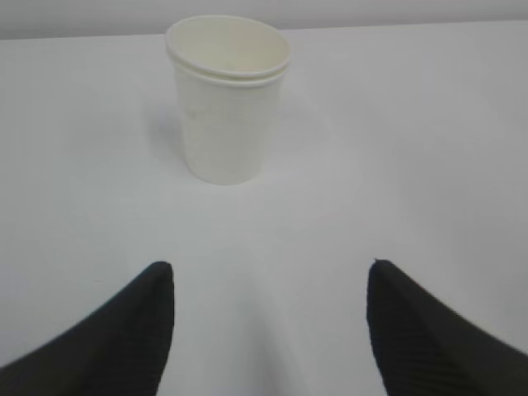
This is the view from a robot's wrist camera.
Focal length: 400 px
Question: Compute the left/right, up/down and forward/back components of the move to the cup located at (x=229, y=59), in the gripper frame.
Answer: 1.0 inches to the left, 2.1 inches up, 6.8 inches forward

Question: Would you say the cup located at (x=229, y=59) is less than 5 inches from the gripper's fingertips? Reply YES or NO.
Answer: NO

